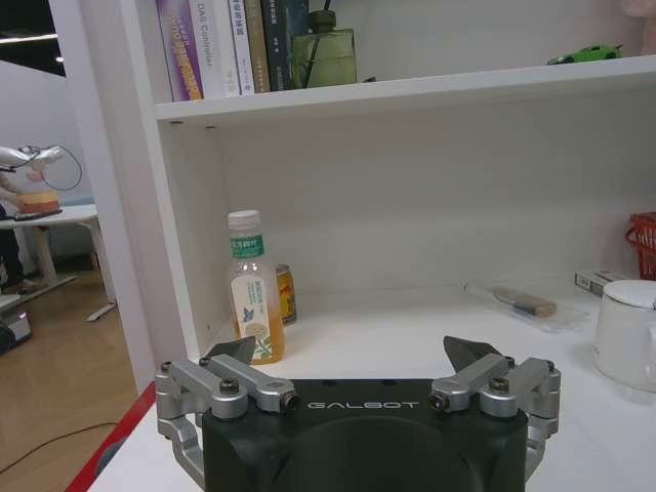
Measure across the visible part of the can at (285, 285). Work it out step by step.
Physical size ≈ 9.6 cm
Endpoints: (283, 265), (290, 323)
Apparent size = √((290 − 283)² + (323 − 265)²) = 58 px
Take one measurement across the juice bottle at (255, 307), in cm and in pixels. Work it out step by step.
Physical size ≈ 20.2 cm
Endpoints: (244, 211), (262, 363)
Apparent size = √((262 − 244)² + (363 − 211)²) = 153 px
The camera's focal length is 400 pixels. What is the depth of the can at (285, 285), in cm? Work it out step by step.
Depth = focal length × physical size / apparent size = 400 × 9.6 / 58 = 66.2 cm
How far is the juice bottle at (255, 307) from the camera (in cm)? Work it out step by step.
Depth = focal length × physical size / apparent size = 400 × 20.2 / 153 = 52.8 cm
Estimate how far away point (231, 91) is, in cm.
52.9
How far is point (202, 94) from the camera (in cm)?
53.9
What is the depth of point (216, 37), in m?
0.52
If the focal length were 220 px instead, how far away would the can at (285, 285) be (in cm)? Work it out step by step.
Depth = focal length × physical size / apparent size = 220 × 9.6 / 58 = 36.4 cm
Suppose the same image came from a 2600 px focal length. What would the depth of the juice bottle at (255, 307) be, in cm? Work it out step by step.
Depth = focal length × physical size / apparent size = 2600 × 20.2 / 153 = 343.3 cm
